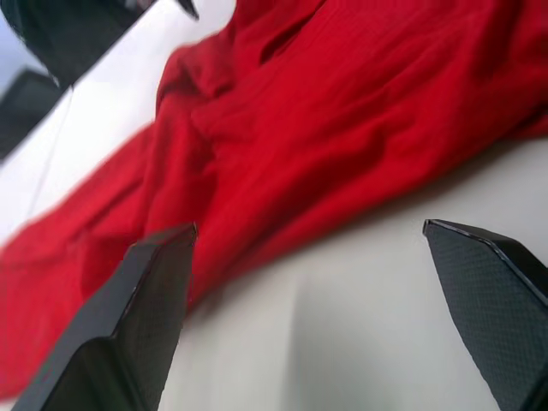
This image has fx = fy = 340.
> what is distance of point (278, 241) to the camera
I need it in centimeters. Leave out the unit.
14
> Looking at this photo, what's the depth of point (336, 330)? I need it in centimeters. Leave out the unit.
11
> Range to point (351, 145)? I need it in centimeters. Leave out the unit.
12
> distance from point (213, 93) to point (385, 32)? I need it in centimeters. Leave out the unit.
12
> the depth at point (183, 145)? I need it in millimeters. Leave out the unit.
187
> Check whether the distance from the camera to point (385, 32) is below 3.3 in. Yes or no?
No.
